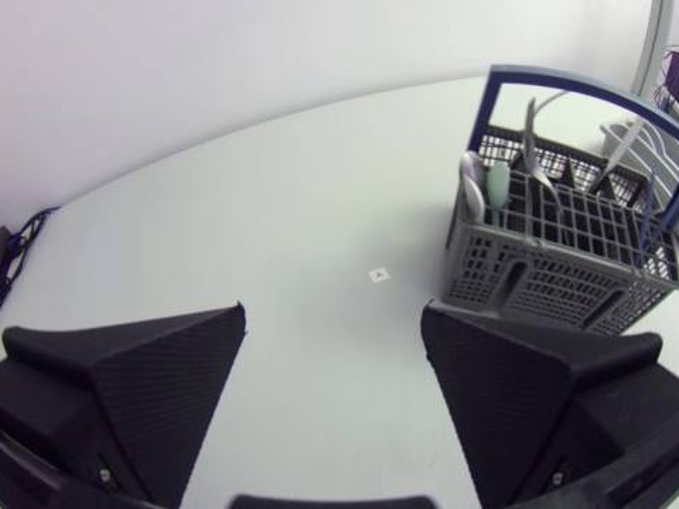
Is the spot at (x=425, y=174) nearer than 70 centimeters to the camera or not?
yep
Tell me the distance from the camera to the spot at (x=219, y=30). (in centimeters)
38.9
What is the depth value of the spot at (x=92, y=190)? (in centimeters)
49.3
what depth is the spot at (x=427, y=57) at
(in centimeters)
55.7
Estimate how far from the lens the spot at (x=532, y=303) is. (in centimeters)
24.8
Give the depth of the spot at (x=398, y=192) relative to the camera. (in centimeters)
39.9
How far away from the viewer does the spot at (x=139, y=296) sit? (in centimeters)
33.6
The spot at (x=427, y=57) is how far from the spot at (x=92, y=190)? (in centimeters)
74.2
